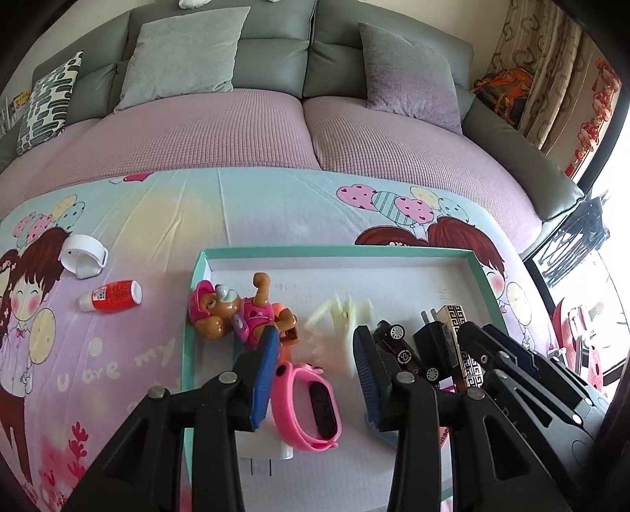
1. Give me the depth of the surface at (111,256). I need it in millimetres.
195 mm
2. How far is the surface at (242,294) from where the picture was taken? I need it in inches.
7.9 in
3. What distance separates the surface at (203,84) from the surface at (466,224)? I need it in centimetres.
75.5 cm
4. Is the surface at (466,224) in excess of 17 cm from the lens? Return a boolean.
true
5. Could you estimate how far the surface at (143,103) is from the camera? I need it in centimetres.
45.6 cm
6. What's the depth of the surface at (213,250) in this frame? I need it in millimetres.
189 mm
